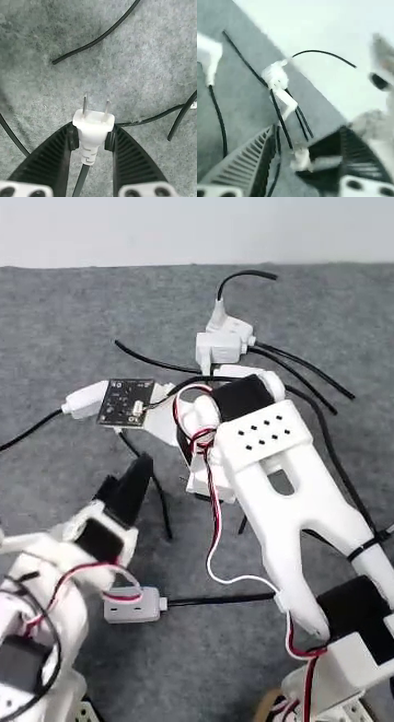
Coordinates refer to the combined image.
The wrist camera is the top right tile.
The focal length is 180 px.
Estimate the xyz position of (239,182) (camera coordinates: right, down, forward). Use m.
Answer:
(-0.023, 0.035, 0.077)

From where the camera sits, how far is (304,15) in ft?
1.36

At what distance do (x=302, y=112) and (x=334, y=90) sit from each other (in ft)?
0.67

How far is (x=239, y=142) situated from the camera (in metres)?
0.24

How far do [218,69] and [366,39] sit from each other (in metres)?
0.37

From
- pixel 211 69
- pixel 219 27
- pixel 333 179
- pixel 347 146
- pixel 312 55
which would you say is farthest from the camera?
pixel 312 55

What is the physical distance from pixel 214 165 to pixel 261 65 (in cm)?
21.6

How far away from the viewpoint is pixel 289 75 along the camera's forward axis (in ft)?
1.48

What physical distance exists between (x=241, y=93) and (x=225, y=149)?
9.4cm

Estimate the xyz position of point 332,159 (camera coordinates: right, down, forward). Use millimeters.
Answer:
(37, 61, 186)

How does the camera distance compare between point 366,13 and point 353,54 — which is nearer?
point 366,13

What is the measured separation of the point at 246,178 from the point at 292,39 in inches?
16.25

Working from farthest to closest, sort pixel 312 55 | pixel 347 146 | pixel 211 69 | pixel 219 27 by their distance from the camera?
1. pixel 312 55
2. pixel 219 27
3. pixel 211 69
4. pixel 347 146

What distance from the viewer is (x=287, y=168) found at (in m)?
0.29

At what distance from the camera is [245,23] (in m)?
0.38

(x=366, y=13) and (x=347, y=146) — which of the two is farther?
(x=366, y=13)

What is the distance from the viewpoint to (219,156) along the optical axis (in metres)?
0.21

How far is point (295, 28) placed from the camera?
0.43 metres

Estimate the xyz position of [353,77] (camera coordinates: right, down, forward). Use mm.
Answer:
(172, -62, 555)

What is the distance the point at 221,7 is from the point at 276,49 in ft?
0.51

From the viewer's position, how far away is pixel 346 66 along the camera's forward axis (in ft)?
1.72

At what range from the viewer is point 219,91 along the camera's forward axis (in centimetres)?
24.6
